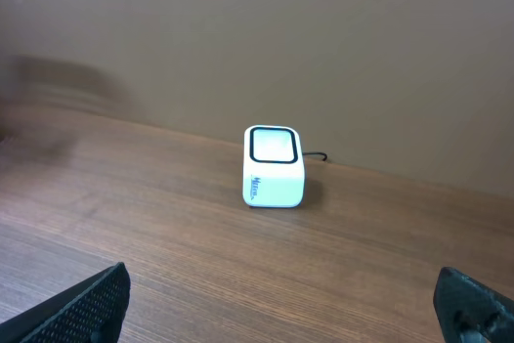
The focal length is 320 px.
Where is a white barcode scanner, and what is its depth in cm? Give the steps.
Pixel: (273, 188)
Edge pixels: (243, 165), (303, 167)
Span in pixels = sqrt((303 - 243)^2 + (167 - 165)^2) = 60 px
True span: about 8.7 cm
Distance = focal length * true span / span in pixels = 320 * 8.7 / 60 = 46.4 cm
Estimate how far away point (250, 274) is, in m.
0.348
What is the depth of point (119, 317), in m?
0.090
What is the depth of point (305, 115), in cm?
62.2
